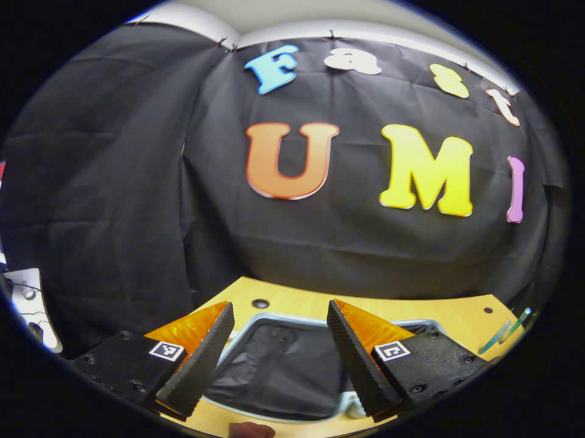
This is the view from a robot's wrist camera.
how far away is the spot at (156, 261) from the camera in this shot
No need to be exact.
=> From where the picture was taken, the spot at (156, 261) is about 0.53 m away.
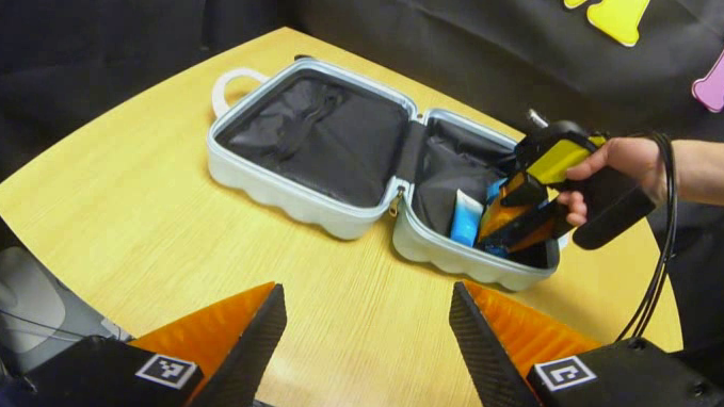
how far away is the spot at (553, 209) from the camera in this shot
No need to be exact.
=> From where the picture was taken, the spot at (553, 209) is about 0.36 m away.
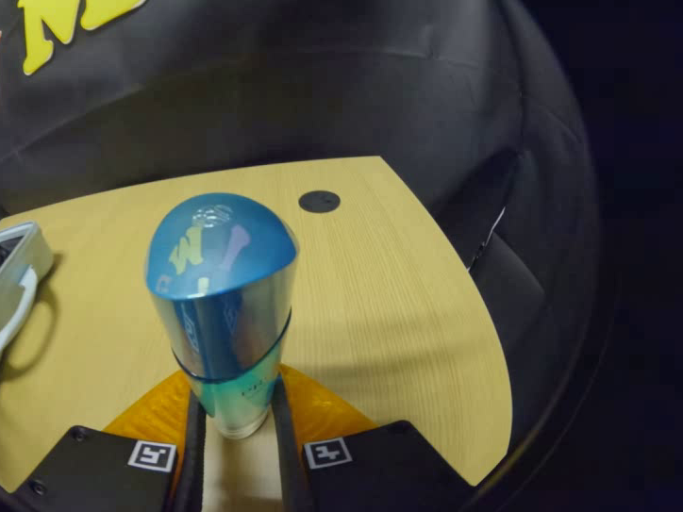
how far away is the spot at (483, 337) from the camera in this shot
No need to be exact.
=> From where the picture was taken, the spot at (483, 337) is about 0.22 m away.
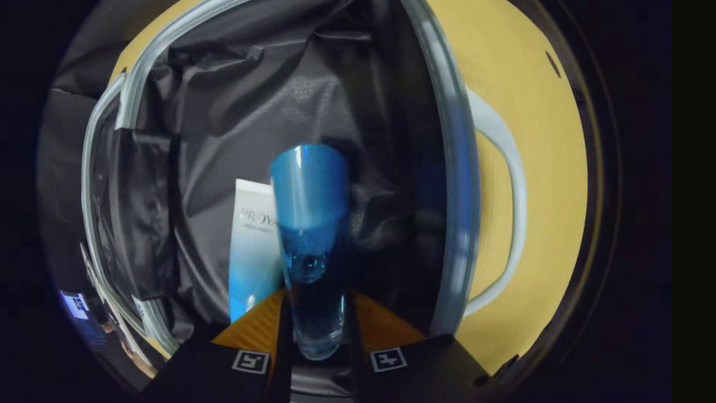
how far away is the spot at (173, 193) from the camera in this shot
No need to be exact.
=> From where the picture was taken, the spot at (173, 193) is about 0.16 m away.
